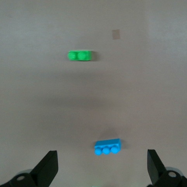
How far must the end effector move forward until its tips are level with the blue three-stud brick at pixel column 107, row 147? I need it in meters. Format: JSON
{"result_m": 0.381}

